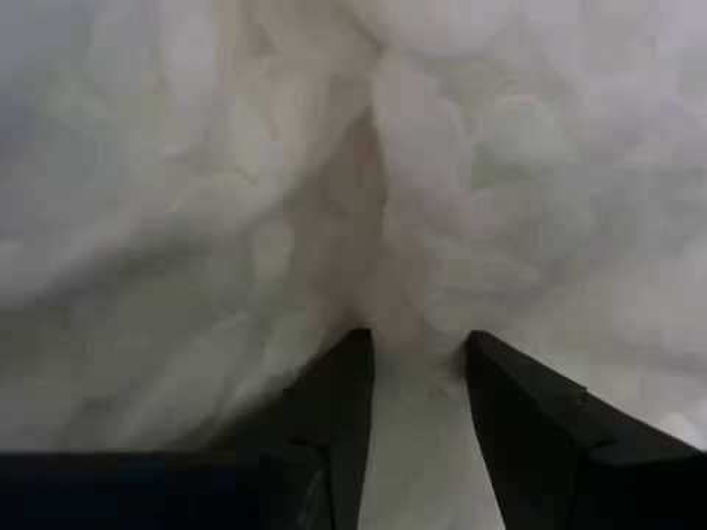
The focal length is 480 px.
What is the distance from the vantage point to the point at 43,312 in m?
0.085

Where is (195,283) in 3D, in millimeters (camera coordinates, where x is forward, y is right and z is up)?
(94, -30, -4)

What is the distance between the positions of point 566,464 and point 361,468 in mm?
45

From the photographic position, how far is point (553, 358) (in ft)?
0.392

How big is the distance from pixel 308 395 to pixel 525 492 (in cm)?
3.8

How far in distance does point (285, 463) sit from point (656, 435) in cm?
4.9

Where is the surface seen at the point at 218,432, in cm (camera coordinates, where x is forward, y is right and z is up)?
(9.2, -2.6, -3.2)

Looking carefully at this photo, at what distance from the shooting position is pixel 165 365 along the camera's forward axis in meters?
0.091

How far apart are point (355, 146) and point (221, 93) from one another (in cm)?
2.9

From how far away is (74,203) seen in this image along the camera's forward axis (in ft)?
0.282

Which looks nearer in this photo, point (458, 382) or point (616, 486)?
point (616, 486)

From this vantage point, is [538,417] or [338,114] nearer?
[538,417]

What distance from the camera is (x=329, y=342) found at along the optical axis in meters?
0.103

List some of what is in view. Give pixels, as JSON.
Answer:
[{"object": "white cloth", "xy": [407, 301]}]

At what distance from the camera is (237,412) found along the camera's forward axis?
9.4cm

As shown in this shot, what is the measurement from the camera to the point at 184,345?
93 mm

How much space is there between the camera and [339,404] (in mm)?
72
